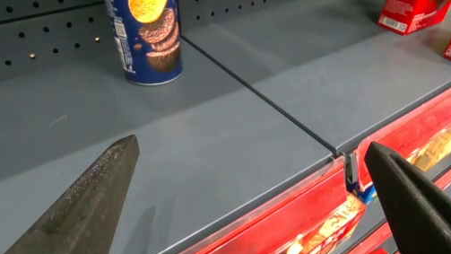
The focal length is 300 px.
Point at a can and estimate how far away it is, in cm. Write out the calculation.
Pixel: (143, 18)
Edge pixels: (116, 43), (180, 39)
Size in the image = √((180 - 116)² + (43 - 39)²) = 64 px
True size ≈ 6.3 cm
Distance from the camera = focal length · true size / size in the image = 300 · 6.3 / 64 = 29.5 cm
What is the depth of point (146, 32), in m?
0.282
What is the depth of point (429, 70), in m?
0.350
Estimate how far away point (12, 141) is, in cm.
24.4
